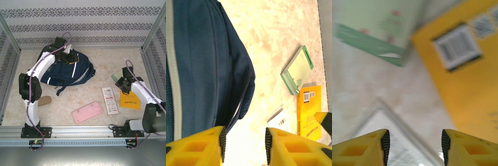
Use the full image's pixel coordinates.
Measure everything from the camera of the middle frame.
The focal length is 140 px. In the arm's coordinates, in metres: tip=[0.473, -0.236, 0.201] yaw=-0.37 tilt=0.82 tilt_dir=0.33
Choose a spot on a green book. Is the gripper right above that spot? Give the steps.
Green book: at (297, 66)
Spot straight below the gripper: (192, 111)
Gap right in the image ≈ 0.338 m
Gap up in the image ≈ 0.101 m
Image right, in the arm's axes = (cos(yaw), sin(yaw)) = (cos(-0.37), sin(-0.37)) = (0.932, -0.362)
Image up, in the arm's axes = (-sin(yaw), cos(yaw)) = (0.362, 0.932)
Move = gap right × image right + gap up × image up = 0.338 × (0.932, -0.362) + 0.101 × (0.362, 0.932) = (0.352, -0.028) m
Goal = tip + move = (0.473, -0.236) + (0.352, -0.028) = (0.825, -0.264) m
Length of the move = √(0.352² + (-0.028)²) = 0.353 m
Lined up (within 0.02 m)? 0.353 ≥ 0.02, so no
